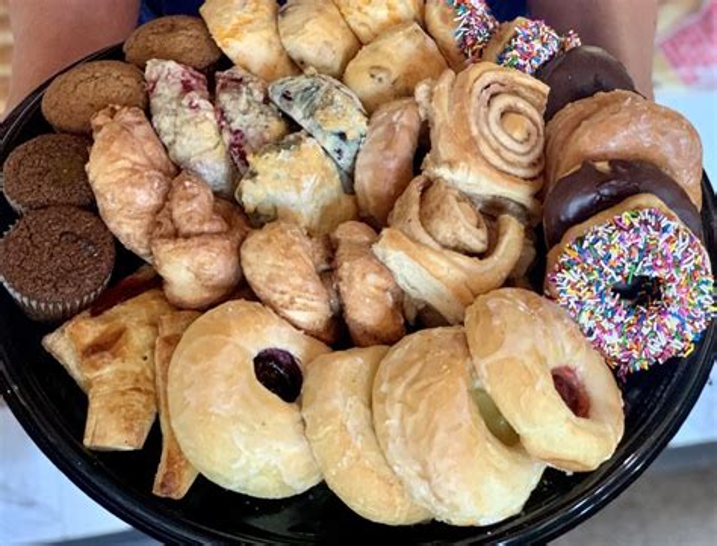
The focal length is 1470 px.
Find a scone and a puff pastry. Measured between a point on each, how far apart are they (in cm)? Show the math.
Scone: pixel (295, 186), depth ≈ 87.8 cm
Puff pastry: pixel (171, 451), depth ≈ 81.7 cm
Gap in the image plane ≈ 16.4 cm
Depth gap = 87.8 − 81.7 = 6.1 cm
Distance = √(gap in the image plane² + depth gap²) = √(16.4² + 6.1²) = 17.5 cm
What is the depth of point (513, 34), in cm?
92.7
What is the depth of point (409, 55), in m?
0.93
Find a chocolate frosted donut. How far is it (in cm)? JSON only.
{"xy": [610, 194], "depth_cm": 81.9}
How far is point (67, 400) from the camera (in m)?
0.85
